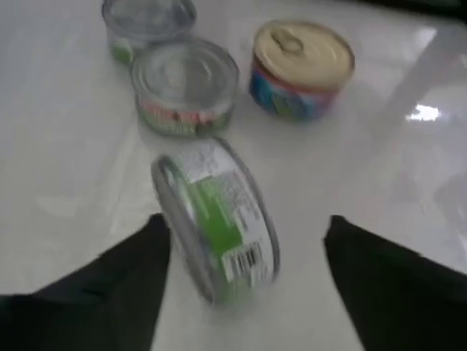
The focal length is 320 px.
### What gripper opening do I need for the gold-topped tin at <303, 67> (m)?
0.079 meters.

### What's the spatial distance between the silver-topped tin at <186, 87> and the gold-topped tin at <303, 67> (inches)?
3.7 inches.

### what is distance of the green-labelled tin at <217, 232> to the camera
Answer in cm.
12.7 centimeters.

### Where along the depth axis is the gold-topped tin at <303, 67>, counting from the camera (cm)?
25.1 centimeters.

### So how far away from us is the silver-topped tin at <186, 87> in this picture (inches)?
9.4 inches.

